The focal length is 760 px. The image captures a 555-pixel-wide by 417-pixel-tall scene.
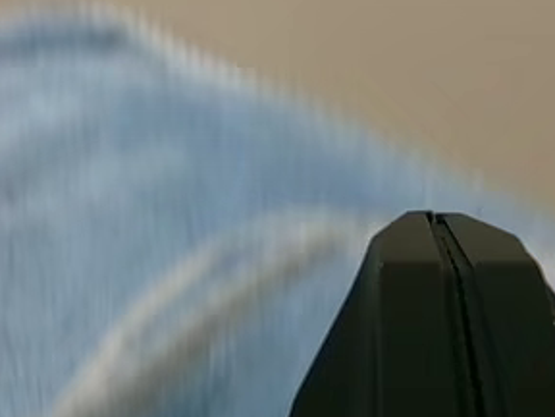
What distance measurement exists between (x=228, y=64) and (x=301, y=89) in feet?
0.09

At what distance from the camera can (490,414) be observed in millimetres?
62

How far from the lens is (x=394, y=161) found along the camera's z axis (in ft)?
0.55

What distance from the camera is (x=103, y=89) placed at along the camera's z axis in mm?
226

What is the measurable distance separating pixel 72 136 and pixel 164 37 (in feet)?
0.14

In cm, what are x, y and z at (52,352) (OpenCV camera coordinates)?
(-4.4, 2.8, 15.8)

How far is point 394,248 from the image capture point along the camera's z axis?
8.0 centimetres

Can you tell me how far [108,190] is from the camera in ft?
0.64

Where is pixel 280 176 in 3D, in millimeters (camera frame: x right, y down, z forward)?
(1, -7, 177)

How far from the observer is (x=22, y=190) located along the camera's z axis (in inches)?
8.05

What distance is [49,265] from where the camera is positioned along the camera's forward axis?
181 millimetres

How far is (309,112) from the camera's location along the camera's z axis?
18.9 centimetres

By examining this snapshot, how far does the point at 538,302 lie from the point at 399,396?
1.8 centimetres

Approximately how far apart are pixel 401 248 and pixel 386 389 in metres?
0.02

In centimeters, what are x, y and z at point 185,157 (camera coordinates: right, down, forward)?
(-2.3, -1.3, 19.4)

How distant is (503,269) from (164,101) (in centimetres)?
15.3

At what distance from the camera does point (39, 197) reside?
0.20m
